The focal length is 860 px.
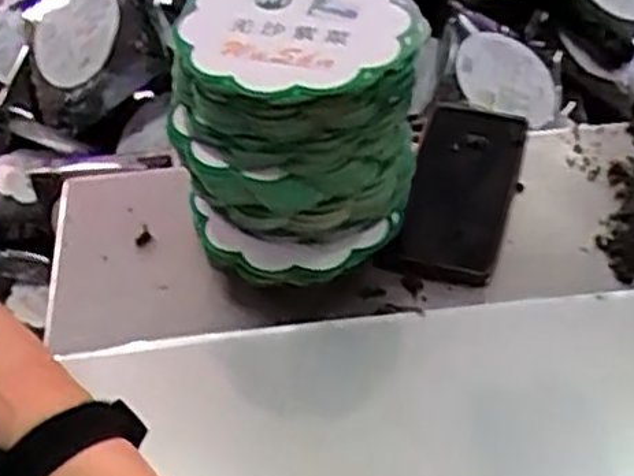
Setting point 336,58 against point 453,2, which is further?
point 453,2

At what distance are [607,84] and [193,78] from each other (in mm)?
843

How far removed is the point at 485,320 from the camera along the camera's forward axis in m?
0.554

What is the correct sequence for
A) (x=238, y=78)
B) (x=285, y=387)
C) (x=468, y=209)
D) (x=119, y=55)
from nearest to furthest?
1. (x=238, y=78)
2. (x=468, y=209)
3. (x=285, y=387)
4. (x=119, y=55)

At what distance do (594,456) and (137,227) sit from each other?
1.195ft

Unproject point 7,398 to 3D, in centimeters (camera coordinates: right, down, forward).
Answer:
(-13.1, 6.8, 36.0)

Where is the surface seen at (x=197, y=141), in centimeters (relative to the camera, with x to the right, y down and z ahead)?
(-7.0, -5.7, 50.7)

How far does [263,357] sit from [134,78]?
0.613 metres

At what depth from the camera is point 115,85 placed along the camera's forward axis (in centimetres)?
116.0

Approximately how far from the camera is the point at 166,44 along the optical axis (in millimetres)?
1092

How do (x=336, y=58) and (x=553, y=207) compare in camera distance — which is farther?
(x=553, y=207)

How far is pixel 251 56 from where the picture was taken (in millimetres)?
484

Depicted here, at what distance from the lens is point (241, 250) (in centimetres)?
54.7

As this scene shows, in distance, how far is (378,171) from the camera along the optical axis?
0.516 m

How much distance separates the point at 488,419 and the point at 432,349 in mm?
88

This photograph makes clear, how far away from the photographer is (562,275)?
1.965 feet

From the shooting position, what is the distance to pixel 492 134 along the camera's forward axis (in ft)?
2.116

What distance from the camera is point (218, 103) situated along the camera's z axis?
1.565 ft

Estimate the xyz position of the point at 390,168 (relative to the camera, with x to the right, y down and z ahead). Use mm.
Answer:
(45, -42, 523)

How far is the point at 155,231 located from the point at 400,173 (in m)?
0.189

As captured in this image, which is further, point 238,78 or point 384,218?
point 384,218

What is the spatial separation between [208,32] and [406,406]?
30.0 centimetres

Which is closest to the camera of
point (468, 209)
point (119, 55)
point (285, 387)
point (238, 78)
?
point (238, 78)
